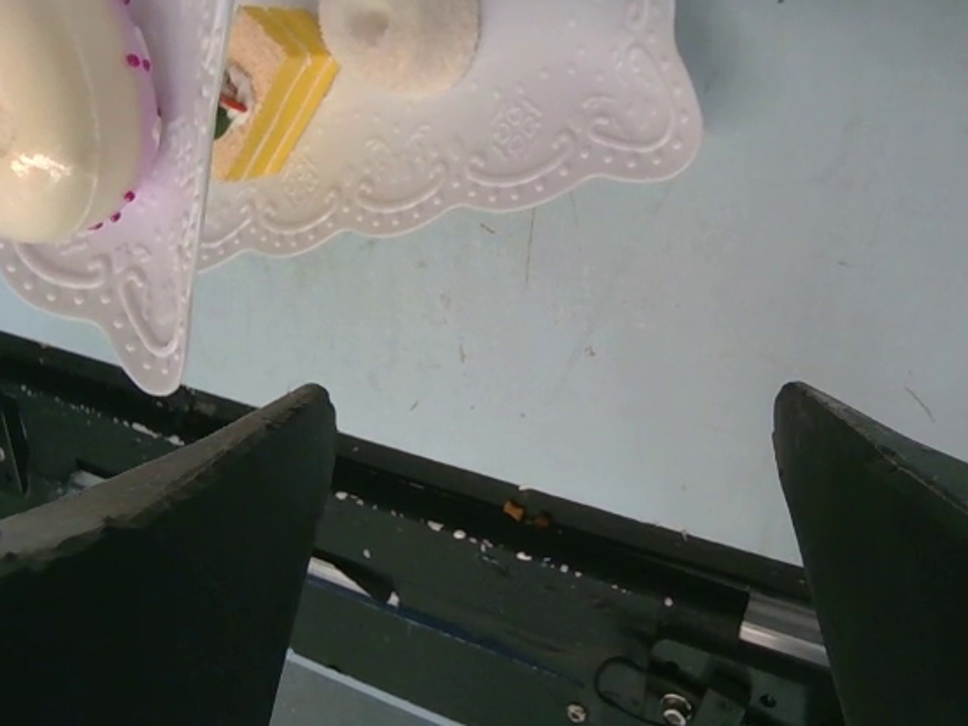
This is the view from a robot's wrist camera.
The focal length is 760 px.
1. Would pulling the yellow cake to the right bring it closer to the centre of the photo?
yes
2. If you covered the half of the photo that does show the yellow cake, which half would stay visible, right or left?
right
